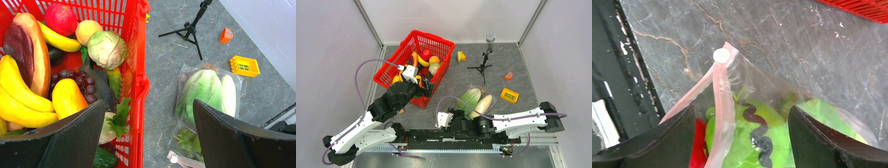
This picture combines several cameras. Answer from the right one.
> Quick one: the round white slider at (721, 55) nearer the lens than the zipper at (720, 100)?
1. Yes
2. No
2. No
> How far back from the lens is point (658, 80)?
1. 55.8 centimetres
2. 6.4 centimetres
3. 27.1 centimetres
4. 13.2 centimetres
3. 27.1 centimetres
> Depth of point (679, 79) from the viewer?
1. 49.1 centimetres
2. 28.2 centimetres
2. 28.2 centimetres
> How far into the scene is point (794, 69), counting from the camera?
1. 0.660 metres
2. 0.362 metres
2. 0.362 metres
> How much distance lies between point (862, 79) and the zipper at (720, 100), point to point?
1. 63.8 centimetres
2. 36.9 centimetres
2. 36.9 centimetres
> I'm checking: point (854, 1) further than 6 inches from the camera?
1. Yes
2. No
1. Yes
